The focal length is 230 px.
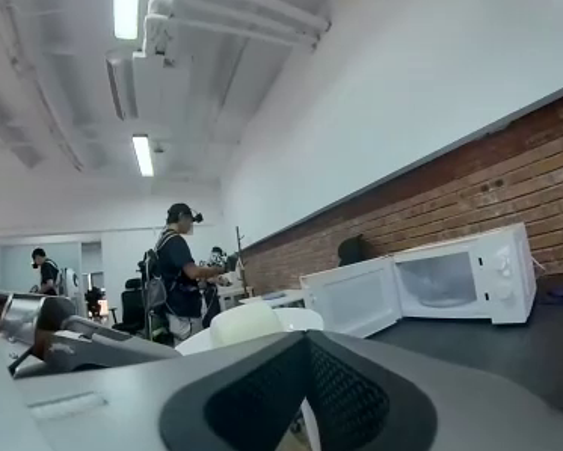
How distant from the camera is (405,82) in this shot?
3.294 feet

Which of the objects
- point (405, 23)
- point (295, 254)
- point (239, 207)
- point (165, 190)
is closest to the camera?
point (405, 23)

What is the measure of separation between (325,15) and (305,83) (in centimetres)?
62.8

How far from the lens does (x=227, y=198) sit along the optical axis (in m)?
4.57

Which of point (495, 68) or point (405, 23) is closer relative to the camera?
point (495, 68)

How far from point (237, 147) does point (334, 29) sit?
2.61m

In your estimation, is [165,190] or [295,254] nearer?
[295,254]

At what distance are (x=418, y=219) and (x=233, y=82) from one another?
2.52 meters

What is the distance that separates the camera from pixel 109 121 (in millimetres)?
2801

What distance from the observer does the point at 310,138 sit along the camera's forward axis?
187.0 centimetres

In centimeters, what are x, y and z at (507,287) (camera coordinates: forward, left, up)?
(40.7, -57.3, -16.6)

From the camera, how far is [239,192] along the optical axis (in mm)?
3778

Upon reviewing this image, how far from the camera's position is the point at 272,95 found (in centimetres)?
247.1

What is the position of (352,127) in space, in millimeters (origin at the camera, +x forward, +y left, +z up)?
(1411, -468, 667)

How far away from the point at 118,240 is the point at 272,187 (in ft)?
12.05

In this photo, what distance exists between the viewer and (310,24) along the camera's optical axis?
1.50m

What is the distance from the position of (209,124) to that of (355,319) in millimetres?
3452

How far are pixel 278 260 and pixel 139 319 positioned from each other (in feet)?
9.84

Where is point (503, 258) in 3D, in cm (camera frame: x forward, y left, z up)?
(42.3, -56.5, -9.1)

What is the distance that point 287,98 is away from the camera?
2165 millimetres

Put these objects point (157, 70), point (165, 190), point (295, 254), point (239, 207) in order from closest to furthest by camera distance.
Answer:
point (157, 70) → point (295, 254) → point (239, 207) → point (165, 190)

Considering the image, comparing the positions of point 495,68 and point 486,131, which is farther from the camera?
point 486,131

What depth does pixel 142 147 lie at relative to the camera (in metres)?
3.00
